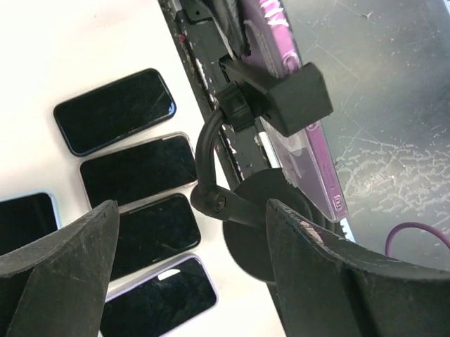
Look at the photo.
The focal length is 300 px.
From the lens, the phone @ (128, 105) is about 40.4 centimetres away.
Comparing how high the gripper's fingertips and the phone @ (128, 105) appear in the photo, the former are lower.
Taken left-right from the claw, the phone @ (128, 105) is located 8.6 centimetres left.
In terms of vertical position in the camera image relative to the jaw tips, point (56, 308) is further down.
